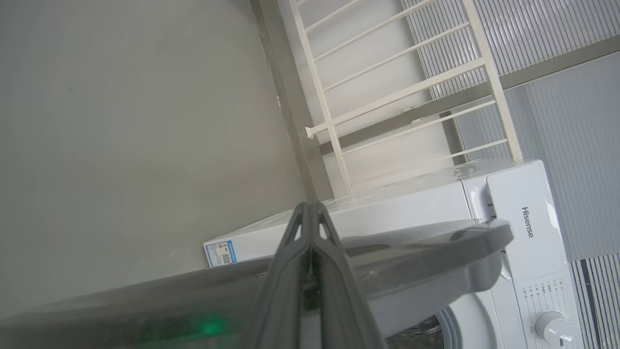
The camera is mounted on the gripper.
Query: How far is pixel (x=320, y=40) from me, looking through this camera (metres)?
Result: About 1.350 metres.
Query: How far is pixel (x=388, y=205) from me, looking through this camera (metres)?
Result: About 0.451 metres.
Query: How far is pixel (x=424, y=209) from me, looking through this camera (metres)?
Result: About 0.435 metres.
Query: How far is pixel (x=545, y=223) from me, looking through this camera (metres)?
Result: About 0.388 metres.
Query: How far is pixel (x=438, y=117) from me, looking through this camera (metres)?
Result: About 1.126 metres.
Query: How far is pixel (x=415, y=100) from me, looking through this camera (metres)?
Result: About 1.154 metres.
